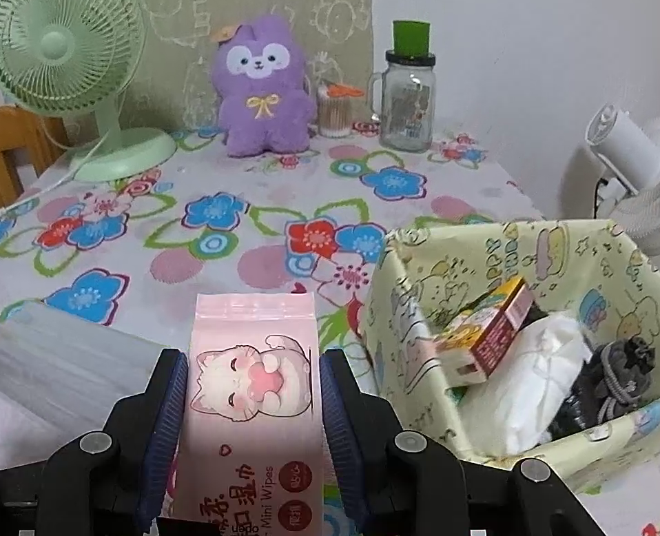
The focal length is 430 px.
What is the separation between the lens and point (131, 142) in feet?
1.900

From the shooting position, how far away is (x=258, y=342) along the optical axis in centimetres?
12.5

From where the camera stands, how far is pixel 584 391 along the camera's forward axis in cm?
21.3

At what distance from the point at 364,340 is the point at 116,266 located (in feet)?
0.816

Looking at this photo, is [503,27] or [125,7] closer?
[125,7]

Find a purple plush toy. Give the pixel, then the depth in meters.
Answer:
(266, 86), 0.541 meters

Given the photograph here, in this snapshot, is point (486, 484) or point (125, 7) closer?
point (486, 484)

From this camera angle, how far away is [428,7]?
0.591 m

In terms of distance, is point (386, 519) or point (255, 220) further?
point (255, 220)

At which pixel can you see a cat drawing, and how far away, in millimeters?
[251, 403], 112 millimeters

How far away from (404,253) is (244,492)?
0.178 m

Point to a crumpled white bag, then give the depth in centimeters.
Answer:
[530, 382], 18.1 centimeters

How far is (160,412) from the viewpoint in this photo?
0.281 ft

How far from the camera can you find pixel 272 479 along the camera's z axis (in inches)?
4.01

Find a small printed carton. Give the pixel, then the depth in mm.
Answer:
[495, 334], 214 mm

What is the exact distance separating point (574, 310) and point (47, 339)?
35.8cm

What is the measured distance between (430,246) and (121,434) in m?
0.211

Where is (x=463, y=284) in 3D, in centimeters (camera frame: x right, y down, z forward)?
(9.0, 1.1, 27.3)

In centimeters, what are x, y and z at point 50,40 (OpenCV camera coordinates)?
(-30.6, -26.3, 35.4)

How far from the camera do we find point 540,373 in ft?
0.597

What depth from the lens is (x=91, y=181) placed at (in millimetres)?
524
